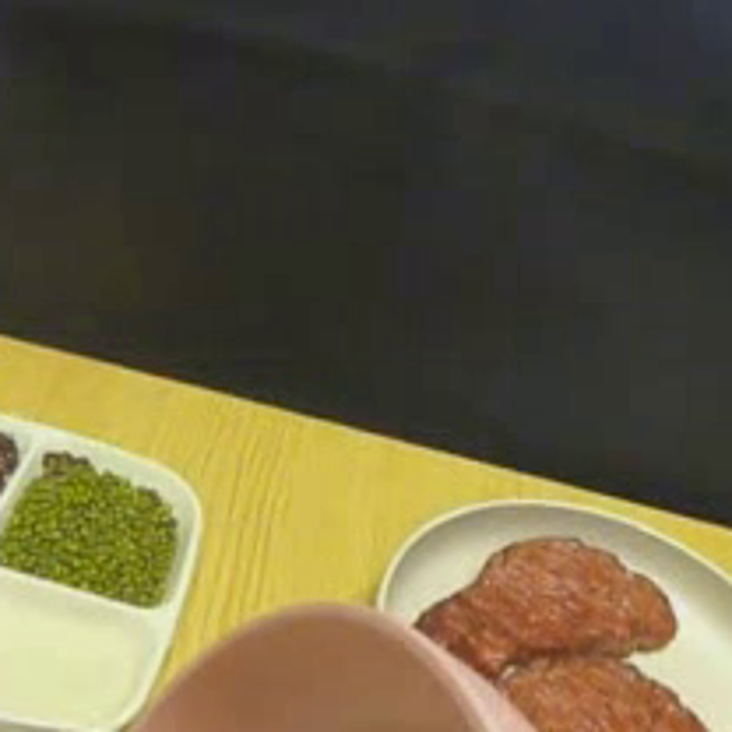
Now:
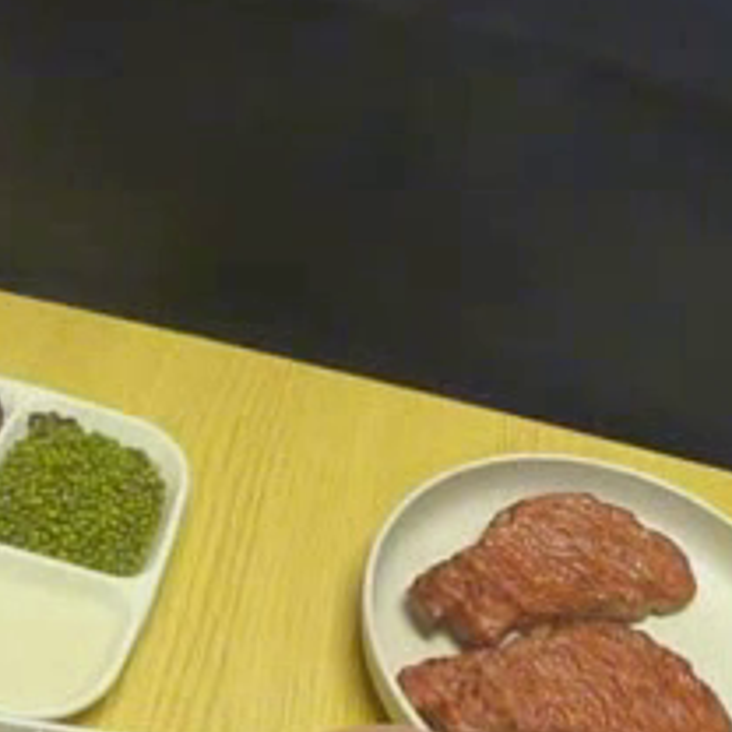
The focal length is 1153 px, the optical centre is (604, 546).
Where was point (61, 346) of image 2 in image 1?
[67, 391]
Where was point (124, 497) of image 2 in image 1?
[140, 534]
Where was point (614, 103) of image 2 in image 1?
[598, 168]
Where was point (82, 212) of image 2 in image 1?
[87, 262]
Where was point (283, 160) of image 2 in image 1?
[284, 216]
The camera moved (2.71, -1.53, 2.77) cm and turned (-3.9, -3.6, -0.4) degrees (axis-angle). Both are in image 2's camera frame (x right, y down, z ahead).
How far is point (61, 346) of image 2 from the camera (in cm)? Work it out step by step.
Same point in image 1: (67, 391)
Lens distortion: too large to triangulate
Depth ≈ 50.0 cm
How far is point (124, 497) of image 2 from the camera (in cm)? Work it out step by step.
Same point in image 1: (140, 534)
Lens distortion: too large to triangulate
Depth ≈ 42.0 cm
